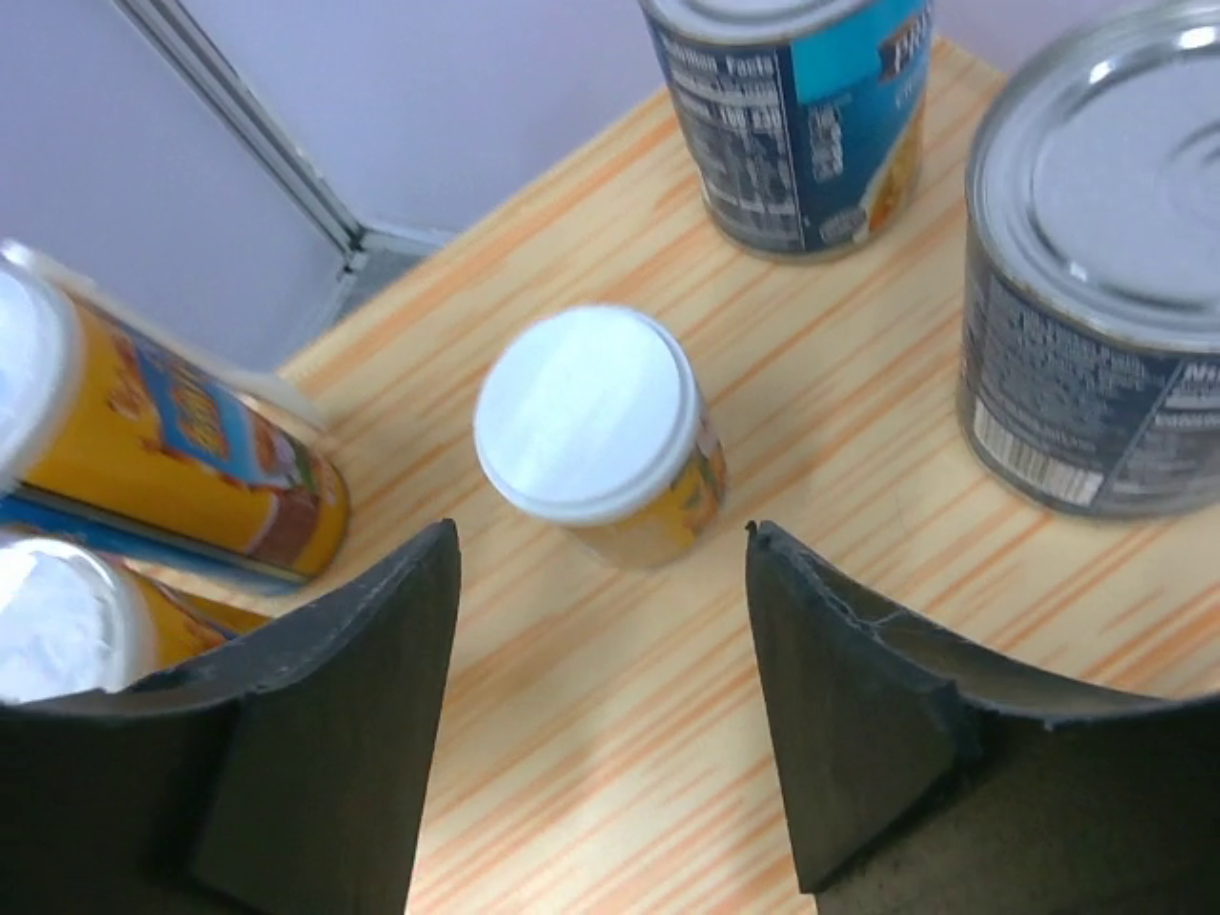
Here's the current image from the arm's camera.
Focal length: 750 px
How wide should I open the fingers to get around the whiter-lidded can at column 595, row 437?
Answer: about 3.3 inches
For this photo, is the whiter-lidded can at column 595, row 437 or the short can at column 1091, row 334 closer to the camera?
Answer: the short can
